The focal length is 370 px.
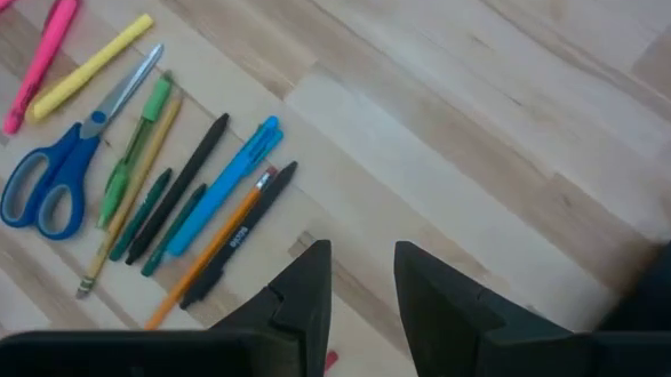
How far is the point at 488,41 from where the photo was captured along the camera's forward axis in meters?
0.285

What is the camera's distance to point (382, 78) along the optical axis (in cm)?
29.2

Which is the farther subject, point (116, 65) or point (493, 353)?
point (116, 65)

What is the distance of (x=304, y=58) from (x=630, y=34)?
242 mm

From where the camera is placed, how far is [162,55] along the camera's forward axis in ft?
1.022

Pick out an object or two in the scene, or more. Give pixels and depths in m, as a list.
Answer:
- yellow marker (89, 65): 0.309 m
- light-blue pen (226, 183): 0.288 m

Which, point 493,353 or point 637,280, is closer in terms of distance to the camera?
point 493,353

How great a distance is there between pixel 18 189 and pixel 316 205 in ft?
0.847

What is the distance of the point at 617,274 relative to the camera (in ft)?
0.867

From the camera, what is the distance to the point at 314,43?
0.299 metres

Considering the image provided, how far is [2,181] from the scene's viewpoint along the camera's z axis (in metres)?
0.318

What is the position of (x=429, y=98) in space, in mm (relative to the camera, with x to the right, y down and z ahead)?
(72, -69, 287)

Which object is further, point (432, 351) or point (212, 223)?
point (212, 223)

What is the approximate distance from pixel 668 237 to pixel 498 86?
0.157m

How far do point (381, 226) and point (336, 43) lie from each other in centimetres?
14.9

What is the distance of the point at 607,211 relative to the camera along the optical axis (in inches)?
10.56

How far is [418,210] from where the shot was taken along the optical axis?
281 mm

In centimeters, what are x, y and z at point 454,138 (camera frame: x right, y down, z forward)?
(8.9, -3.7, 28.3)
